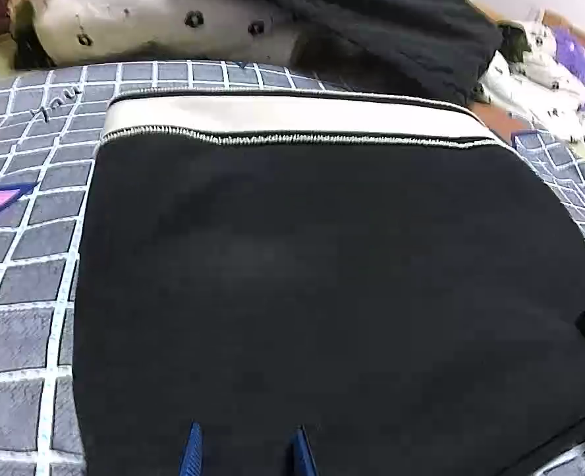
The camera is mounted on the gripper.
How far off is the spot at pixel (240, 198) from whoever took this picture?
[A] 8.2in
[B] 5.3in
A
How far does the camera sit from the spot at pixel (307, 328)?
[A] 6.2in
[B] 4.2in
A
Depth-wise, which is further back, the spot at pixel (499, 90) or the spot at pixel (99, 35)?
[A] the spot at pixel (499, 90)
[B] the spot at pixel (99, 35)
A
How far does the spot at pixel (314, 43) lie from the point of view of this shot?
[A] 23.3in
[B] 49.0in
A
